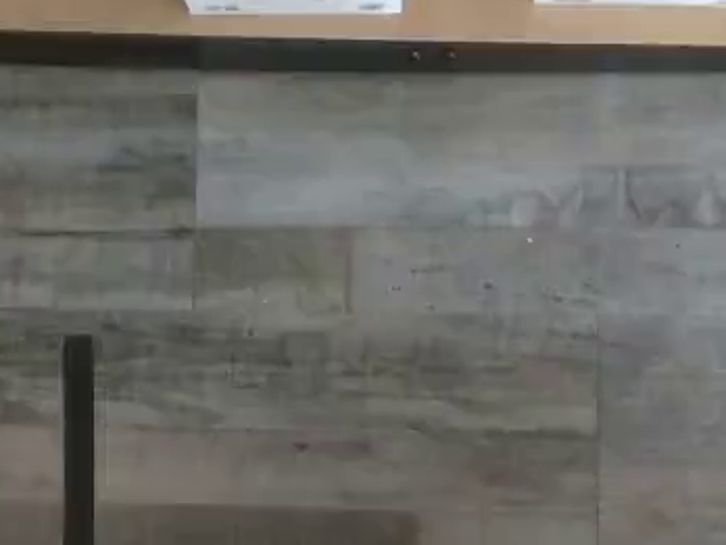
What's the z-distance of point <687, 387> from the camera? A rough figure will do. 0.76 metres
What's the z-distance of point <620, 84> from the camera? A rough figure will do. 0.79 metres
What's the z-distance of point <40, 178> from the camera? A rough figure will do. 0.78 metres
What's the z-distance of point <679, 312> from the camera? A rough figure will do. 0.77 metres
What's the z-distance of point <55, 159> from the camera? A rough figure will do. 0.79 metres
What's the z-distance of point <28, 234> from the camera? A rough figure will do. 0.78 metres
